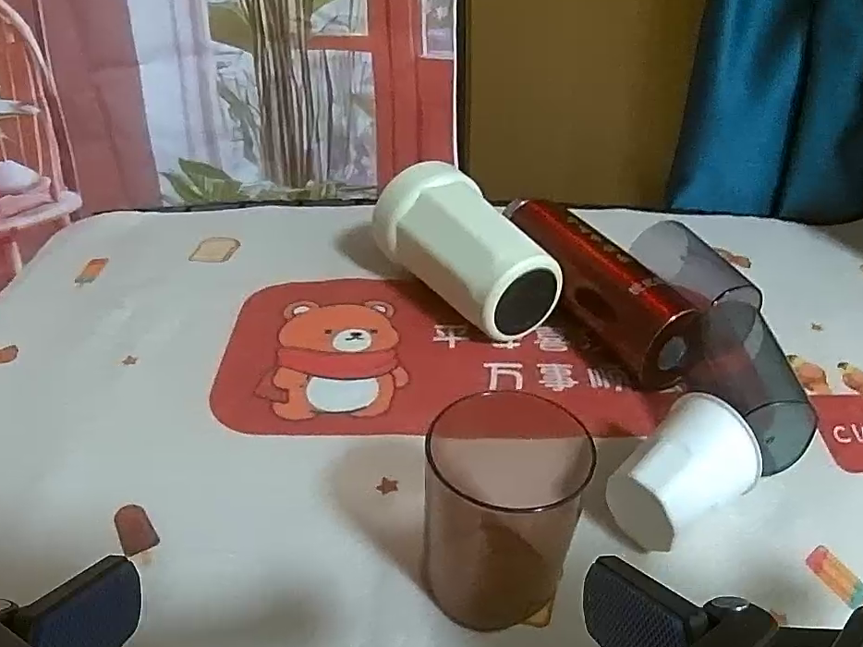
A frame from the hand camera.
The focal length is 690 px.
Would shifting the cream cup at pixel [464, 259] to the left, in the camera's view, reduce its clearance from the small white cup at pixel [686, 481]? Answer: No
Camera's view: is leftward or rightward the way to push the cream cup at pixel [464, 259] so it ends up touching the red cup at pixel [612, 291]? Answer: Rightward
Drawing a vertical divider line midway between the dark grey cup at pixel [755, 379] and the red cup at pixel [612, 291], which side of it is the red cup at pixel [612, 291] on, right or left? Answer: Left
